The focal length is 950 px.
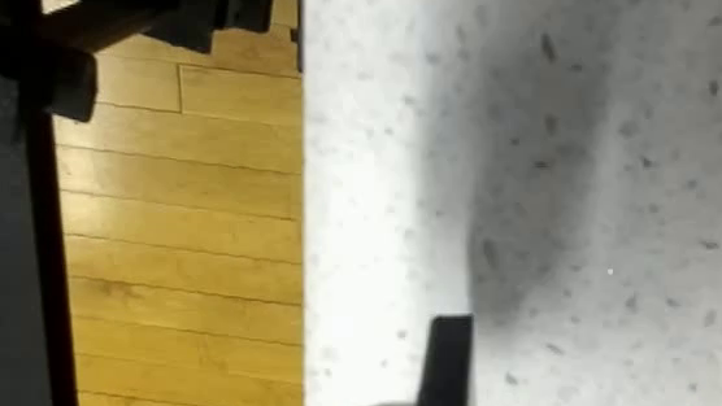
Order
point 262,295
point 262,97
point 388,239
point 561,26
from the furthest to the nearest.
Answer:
point 262,295 → point 262,97 → point 388,239 → point 561,26

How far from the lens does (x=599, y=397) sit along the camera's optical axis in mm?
174

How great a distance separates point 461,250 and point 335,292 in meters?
0.026

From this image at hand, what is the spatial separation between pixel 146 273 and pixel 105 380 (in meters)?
0.186

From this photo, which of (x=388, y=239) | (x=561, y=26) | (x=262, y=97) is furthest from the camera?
(x=262, y=97)

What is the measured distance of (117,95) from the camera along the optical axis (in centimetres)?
116.7

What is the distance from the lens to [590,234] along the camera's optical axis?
16.2cm

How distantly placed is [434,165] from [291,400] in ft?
3.783

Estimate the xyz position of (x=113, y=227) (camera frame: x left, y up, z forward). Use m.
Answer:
(0.301, -0.033, 1.238)

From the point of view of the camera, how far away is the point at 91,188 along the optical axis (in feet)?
4.012

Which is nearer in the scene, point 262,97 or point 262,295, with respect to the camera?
point 262,97

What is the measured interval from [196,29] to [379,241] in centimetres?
15.9

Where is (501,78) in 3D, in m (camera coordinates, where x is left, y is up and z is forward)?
(-0.023, 0.020, 0.155)

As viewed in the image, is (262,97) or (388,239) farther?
(262,97)

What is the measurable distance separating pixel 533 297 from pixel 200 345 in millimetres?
1146

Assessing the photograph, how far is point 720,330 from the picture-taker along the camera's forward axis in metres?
0.163

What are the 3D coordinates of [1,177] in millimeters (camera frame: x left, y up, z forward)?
(98, 7, 282)

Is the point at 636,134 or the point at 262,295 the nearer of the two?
the point at 636,134

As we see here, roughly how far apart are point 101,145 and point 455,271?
1076mm

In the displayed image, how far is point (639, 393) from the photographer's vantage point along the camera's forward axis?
172mm

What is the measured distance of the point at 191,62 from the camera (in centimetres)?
112.9

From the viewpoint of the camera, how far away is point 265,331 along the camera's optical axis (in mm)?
1246

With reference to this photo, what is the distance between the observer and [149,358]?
130.5cm
